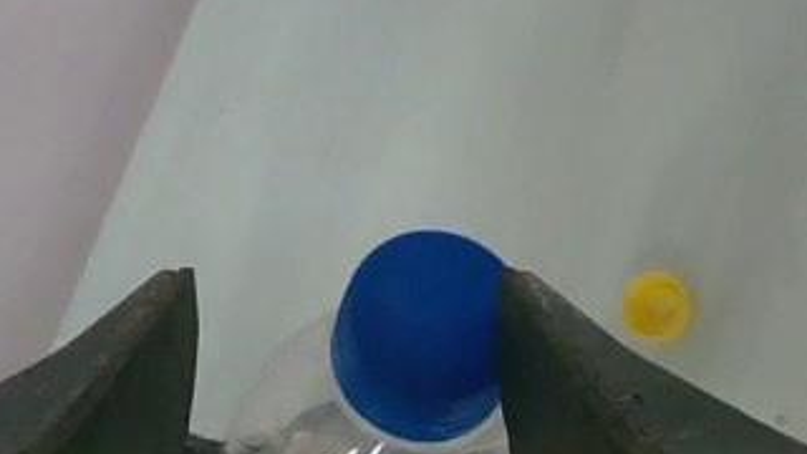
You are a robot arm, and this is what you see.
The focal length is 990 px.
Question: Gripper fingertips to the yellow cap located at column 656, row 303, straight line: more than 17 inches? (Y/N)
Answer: N

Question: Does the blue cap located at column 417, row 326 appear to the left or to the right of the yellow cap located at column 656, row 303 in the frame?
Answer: left

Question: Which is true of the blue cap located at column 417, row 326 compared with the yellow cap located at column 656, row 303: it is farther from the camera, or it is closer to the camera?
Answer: closer

